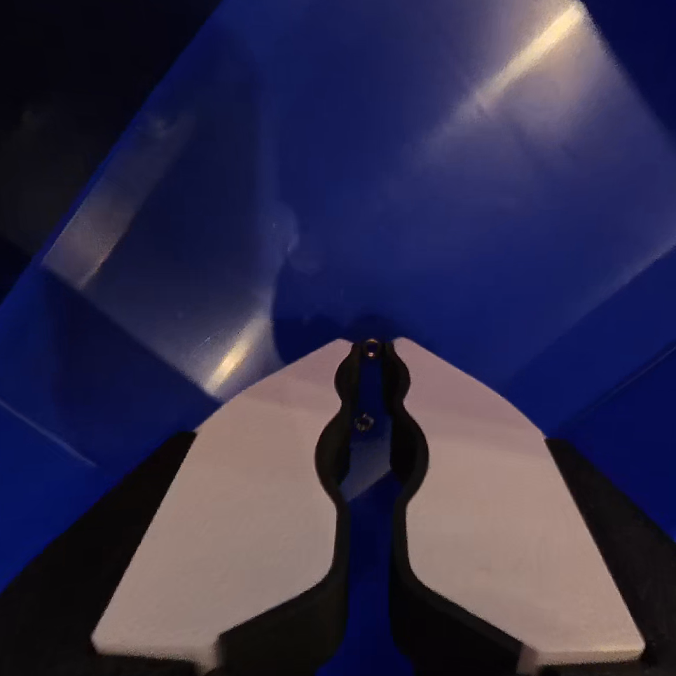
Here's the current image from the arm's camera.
[request] Can you tell how much farther the camera is from pixel (530, 394) than from pixel (251, 136)? Roughly is fine.
[reply] around 2 cm
[request] camera to pixel (40, 249) distance pls
Roughly is fine.
[reply] around 14 cm
[request] I want to know how far pixel (172, 361) is from the camera. Roughly is fine.
[reply] around 15 cm
[request] Is pixel (193, 576) out past 5 cm from the camera?
[reply] yes
[request] What's the distance to pixel (598, 483) from the camera position? Roughly is fine.
[reply] around 8 cm
[request] What's the camera depth reading for pixel (82, 531)? Roughly is fine.
[reply] around 8 cm
